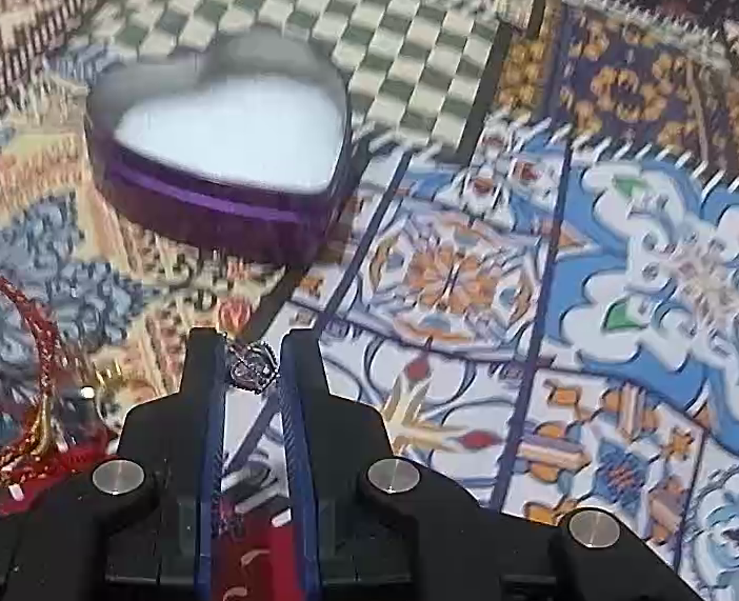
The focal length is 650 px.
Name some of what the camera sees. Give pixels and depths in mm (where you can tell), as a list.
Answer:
- small ring (250, 367)
- heart-shaped tin (225, 183): 199 mm
- bedspread (693, 276): 233 mm

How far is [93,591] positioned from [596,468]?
13.8 cm

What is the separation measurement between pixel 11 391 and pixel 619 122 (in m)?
0.285

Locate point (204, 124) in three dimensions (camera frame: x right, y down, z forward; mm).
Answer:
(-61, -65, 230)

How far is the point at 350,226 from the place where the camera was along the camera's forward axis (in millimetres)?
240

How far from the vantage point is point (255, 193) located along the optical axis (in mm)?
201

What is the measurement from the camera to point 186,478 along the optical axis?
8.3cm

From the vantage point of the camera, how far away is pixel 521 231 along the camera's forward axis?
0.806 ft

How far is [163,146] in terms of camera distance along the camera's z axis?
0.219 metres

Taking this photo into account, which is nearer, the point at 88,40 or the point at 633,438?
the point at 633,438

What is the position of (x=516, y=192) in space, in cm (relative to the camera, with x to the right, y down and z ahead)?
(6.0, -4.2, 25.8)

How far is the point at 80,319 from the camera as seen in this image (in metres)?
0.194

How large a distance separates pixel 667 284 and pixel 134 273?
0.629ft

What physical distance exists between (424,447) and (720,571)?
0.103 m

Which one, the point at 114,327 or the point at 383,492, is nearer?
the point at 383,492

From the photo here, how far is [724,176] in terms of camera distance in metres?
0.273

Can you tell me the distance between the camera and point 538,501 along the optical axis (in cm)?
15.6
